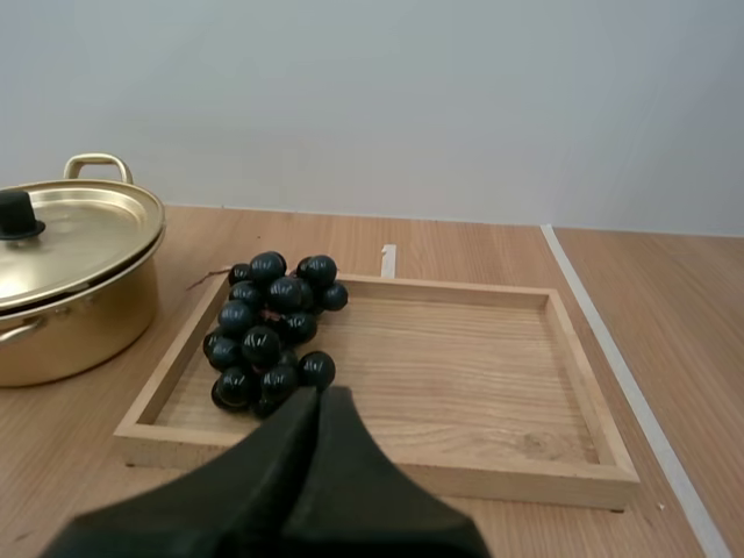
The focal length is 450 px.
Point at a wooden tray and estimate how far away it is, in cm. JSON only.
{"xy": [471, 378], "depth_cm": 28.9}
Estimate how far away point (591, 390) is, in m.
0.260
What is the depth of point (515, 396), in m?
0.277
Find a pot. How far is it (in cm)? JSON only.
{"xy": [81, 238], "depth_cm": 28.9}
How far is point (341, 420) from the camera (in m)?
0.096
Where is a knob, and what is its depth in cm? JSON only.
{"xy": [19, 223], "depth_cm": 28.0}
